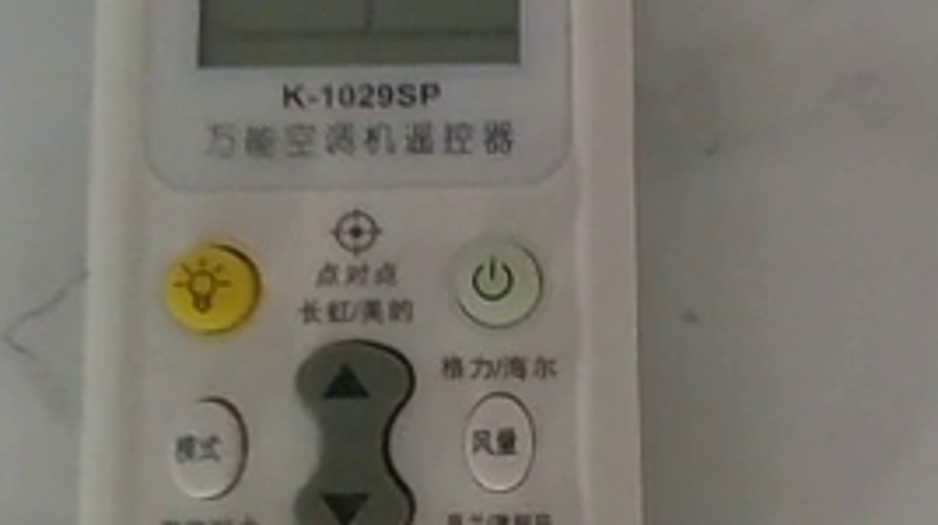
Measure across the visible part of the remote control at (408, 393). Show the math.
True size ≈ 4.8 cm
Edges: (85, 393), (635, 393)
Size in the image = 635 - 85 = 550 px
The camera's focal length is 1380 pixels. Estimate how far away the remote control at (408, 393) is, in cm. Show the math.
Depth = focal length * true size / size in the image = 1380 * 4.8 / 550 = 12.0 cm
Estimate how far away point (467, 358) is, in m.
0.121
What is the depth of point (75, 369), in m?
0.142
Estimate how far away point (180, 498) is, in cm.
11.8
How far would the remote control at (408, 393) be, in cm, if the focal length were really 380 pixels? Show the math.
Depth = focal length * true size / size in the image = 380 * 4.8 / 550 = 3.3 cm
